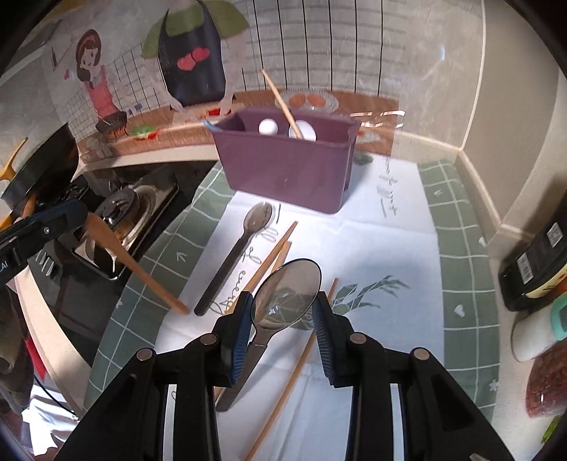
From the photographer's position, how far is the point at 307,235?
0.869 feet

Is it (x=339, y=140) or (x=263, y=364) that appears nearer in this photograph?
(x=263, y=364)

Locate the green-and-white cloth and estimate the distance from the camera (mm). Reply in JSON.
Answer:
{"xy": [390, 248], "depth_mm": 240}

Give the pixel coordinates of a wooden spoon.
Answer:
(134, 264)

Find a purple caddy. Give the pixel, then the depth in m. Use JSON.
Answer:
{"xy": [287, 166], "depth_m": 0.249}

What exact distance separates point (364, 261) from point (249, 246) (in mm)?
136

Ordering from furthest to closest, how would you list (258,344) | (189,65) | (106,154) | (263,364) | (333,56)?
1. (106,154)
2. (189,65)
3. (333,56)
4. (263,364)
5. (258,344)

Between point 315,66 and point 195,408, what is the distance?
41.7 cm

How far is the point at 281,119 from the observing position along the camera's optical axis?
0.278 m

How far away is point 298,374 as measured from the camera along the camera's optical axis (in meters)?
0.168

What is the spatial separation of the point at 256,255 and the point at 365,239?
0.134 m

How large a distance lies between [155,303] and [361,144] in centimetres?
41.2

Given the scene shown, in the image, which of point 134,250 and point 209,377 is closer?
point 209,377

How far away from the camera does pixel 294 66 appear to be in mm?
284

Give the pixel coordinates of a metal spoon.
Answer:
[287,295]

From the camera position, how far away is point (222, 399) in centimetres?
15.6

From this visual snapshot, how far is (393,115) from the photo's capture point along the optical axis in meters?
0.301

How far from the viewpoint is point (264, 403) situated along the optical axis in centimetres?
15.3

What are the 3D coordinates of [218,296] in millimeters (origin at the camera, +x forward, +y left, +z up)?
(226, 69, -61)

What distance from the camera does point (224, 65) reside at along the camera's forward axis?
30.2cm

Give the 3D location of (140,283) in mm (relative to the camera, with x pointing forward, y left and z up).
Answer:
(228, 178, -53)

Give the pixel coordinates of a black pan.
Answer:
[46, 166]
